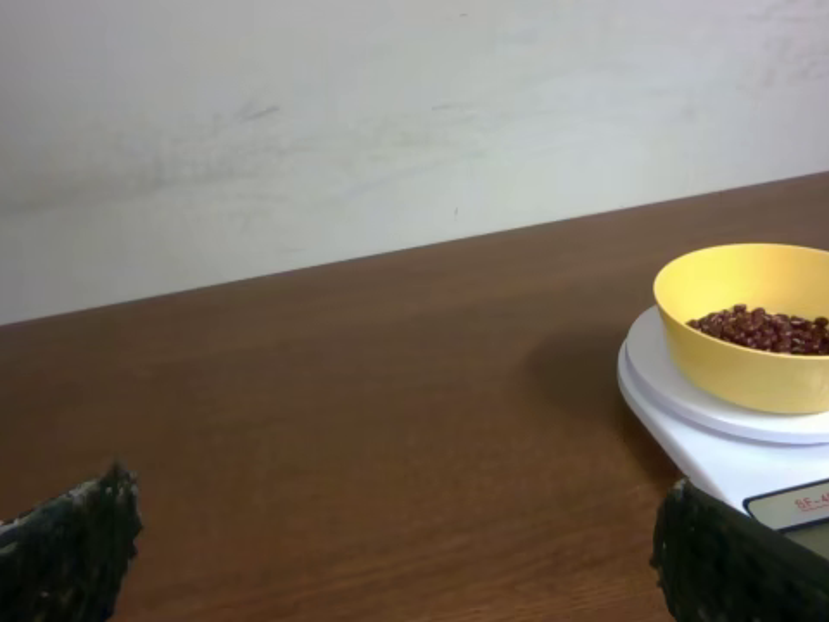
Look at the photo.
What's the remaining forward stroke to the bowl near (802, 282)? In inches, please.

Around 9.3 inches

Would lining up on the bowl mean heading right? Answer yes or no.

Yes

